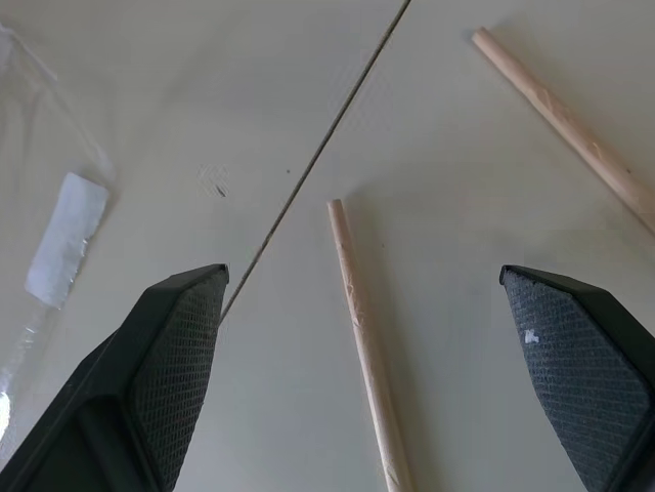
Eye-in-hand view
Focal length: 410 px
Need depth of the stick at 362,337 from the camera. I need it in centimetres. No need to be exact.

12

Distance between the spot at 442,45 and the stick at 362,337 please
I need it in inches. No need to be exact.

4

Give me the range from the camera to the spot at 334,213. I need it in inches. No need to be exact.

5

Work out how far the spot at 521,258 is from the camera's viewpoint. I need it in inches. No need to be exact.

4

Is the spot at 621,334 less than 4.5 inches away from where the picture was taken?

yep

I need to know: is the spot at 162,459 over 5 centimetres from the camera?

yep

